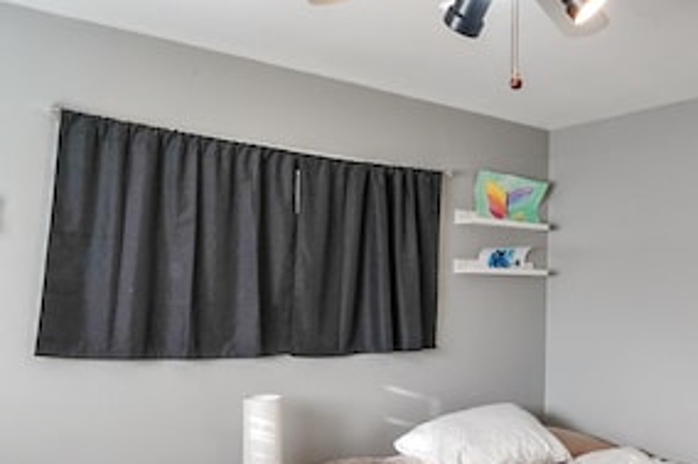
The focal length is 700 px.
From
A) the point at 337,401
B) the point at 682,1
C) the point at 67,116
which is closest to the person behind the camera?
the point at 682,1

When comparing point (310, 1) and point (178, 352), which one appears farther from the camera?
point (178, 352)

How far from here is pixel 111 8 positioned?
267 cm

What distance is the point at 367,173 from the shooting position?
3.32m

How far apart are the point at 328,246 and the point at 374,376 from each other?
661 mm

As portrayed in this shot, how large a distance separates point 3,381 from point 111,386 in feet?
1.15

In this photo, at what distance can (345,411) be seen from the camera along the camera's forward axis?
319cm

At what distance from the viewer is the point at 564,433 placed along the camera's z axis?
11.2 ft

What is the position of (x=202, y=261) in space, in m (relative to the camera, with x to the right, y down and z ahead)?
(-0.57, 0.13, 2.89)

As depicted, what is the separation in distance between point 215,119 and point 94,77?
46 centimetres

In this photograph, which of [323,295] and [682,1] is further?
[323,295]

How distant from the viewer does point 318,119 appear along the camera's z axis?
3.26 m

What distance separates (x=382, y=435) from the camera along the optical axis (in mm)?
3268

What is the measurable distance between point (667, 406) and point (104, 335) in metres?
2.57

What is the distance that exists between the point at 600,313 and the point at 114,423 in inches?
96.4

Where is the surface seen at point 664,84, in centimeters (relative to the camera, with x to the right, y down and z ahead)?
(146, -67, 315)

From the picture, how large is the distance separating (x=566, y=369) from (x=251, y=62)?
90.6 inches

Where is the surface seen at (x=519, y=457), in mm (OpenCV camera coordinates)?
(768, 1015, 2963)

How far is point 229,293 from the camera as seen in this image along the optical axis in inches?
117

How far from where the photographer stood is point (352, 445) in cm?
319

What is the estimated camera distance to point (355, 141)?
335 centimetres

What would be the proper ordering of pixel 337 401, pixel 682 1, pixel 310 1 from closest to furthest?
pixel 310 1, pixel 682 1, pixel 337 401

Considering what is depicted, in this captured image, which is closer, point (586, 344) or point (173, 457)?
point (173, 457)
